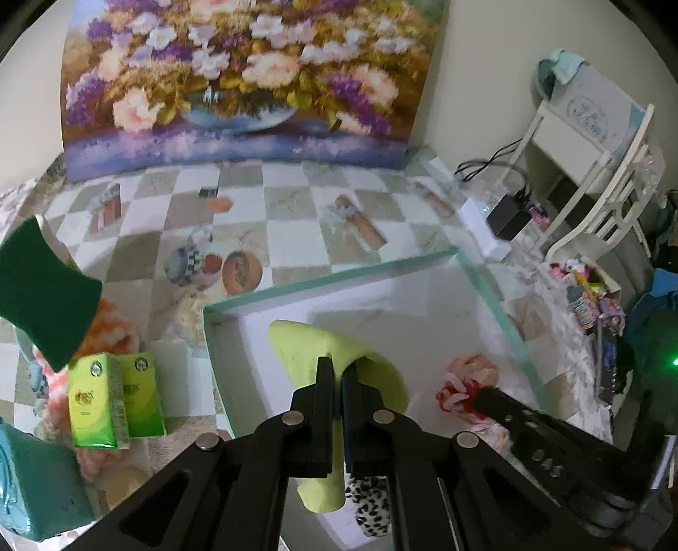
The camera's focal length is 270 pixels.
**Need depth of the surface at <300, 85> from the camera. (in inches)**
12.3in.

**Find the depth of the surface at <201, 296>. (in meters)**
0.222m.

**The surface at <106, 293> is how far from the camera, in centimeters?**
19.4cm.

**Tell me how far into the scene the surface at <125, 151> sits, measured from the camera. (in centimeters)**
28.0cm.

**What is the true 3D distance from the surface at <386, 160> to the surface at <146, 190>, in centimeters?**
37.5cm.

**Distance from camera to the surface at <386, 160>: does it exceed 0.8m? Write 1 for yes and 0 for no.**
0

